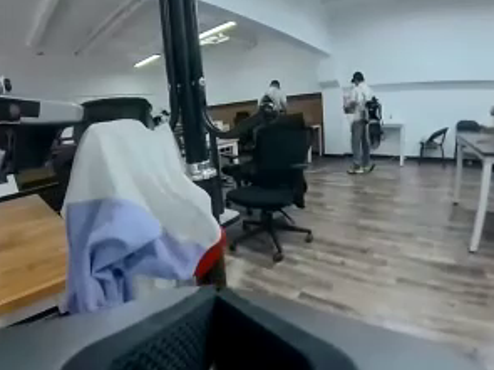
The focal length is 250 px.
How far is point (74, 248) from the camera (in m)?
0.269
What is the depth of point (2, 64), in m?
4.237
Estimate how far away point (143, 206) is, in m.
0.273
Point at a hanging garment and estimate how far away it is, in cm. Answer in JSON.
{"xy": [126, 215], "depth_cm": 25.7}
